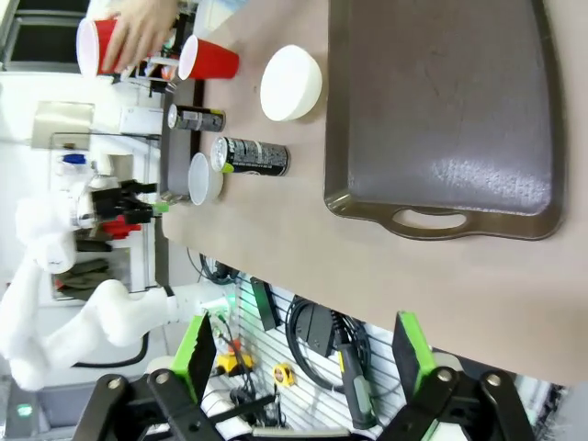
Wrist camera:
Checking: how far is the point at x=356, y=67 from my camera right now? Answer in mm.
395 mm
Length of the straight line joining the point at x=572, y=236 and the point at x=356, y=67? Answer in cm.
32.1 cm
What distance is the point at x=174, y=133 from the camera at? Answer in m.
0.928 m
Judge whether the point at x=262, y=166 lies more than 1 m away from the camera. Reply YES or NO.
NO
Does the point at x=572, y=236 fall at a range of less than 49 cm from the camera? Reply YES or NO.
YES
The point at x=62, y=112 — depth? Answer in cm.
280.4 cm
